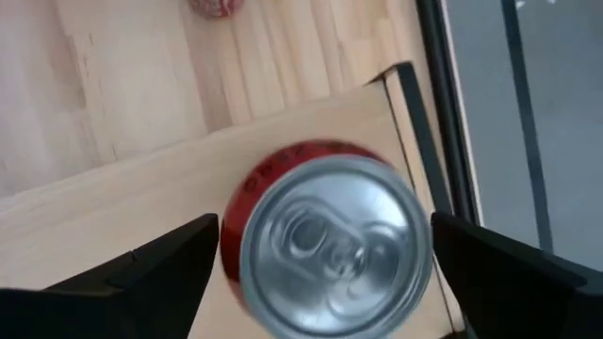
Question: I want to touch the can at (325, 236). How should I move, in my own frame? [millimeters]
Answer: left 1 / down 3 / back 4

